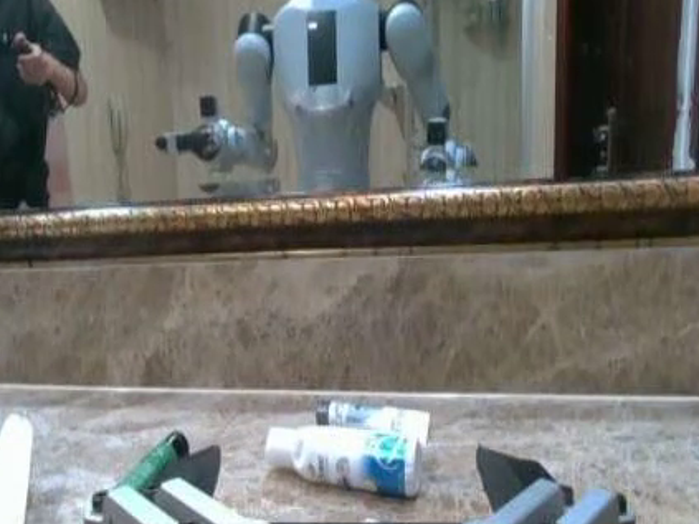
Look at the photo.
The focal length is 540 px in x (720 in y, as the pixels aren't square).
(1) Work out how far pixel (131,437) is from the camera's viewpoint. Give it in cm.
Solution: 56.7
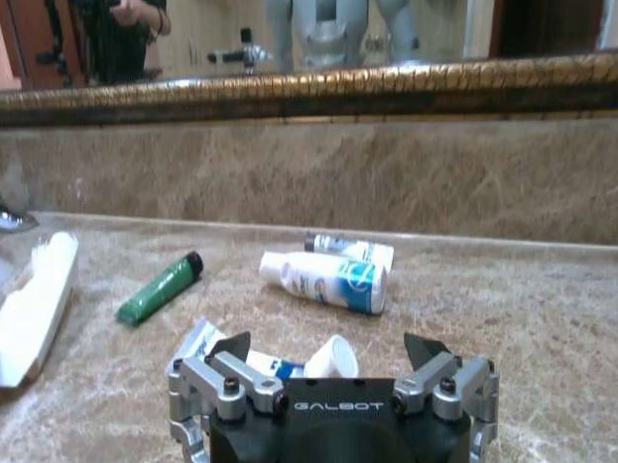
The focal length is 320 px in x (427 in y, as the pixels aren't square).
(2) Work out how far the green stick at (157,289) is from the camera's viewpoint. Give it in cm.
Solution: 35.7
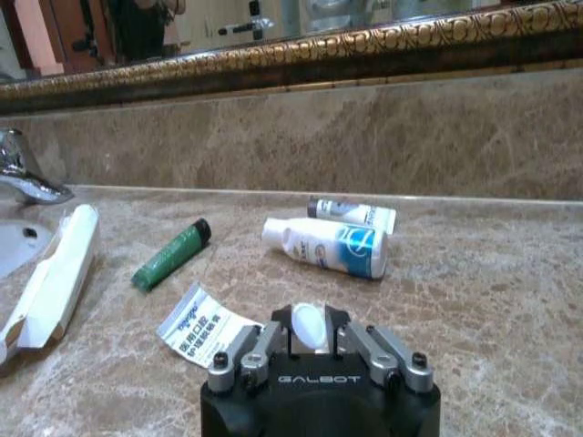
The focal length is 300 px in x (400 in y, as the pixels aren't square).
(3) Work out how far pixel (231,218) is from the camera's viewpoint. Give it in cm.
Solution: 45.3
